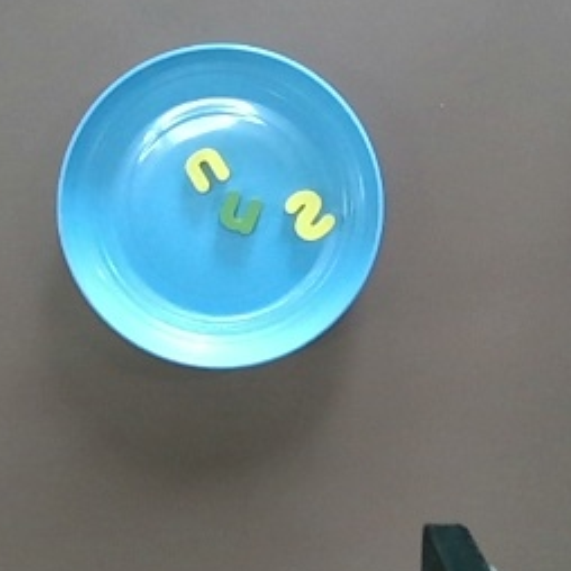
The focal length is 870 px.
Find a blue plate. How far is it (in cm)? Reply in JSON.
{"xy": [212, 270], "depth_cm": 55.1}
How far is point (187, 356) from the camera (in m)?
0.54
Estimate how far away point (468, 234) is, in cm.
55.8
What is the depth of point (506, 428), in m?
0.57
